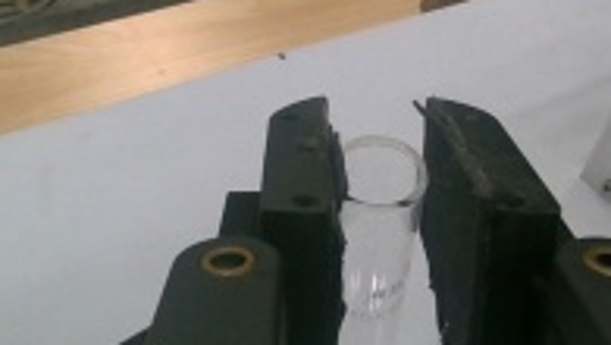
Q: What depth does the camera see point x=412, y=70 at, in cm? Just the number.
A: 40.1
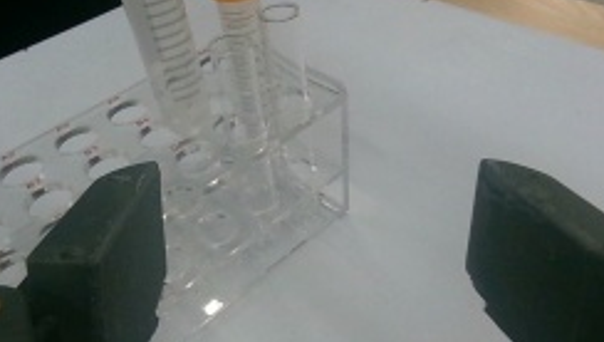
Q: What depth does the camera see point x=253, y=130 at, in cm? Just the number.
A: 20.7
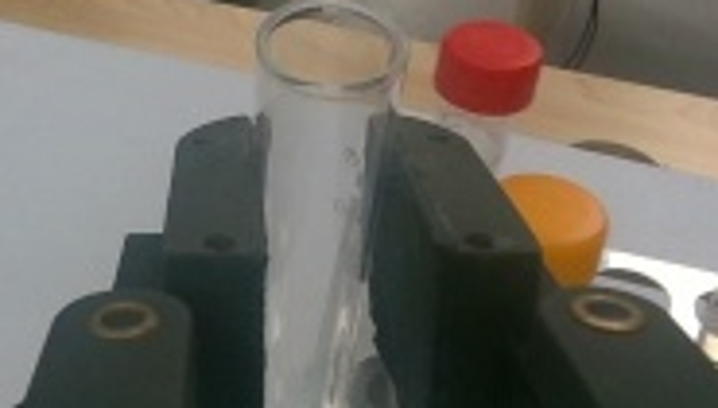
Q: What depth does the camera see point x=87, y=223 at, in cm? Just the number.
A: 32.6
